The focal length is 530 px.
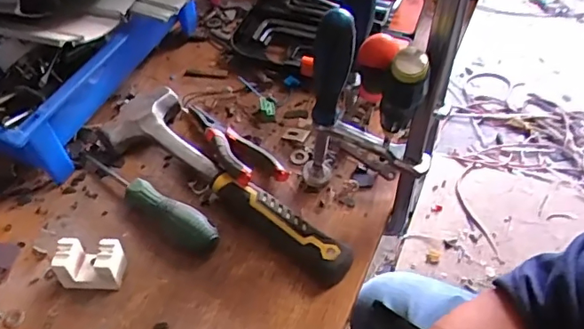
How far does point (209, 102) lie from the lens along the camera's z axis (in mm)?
610

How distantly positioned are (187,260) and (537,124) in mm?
1232

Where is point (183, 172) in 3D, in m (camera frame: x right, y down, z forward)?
(-0.112, 0.009, 0.539)

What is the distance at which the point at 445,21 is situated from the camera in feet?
1.18

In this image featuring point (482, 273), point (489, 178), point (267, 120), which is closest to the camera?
point (267, 120)

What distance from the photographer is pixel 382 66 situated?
0.38m

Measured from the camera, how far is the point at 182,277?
1.530ft

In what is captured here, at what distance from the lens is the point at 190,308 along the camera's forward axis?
446 millimetres

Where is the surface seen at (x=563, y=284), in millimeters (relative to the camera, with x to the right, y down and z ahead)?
(156, 69, 302)

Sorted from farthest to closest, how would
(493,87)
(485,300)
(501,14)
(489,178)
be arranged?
(501,14) → (493,87) → (489,178) → (485,300)

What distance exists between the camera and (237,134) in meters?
0.57

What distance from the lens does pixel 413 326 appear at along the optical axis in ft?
2.01

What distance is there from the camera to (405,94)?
358 mm

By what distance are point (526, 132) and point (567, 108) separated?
157mm

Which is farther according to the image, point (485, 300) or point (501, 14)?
point (501, 14)

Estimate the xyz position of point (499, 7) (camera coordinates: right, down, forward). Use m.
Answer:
(0.657, -0.497, 1.665)

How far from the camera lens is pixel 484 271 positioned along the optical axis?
3.762ft

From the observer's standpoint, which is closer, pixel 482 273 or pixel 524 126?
pixel 482 273

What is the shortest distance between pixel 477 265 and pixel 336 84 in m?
0.84

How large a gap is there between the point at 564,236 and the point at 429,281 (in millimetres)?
689

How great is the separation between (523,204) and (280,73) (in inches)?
34.13

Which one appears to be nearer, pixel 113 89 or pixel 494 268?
pixel 113 89

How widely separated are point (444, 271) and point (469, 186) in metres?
0.26
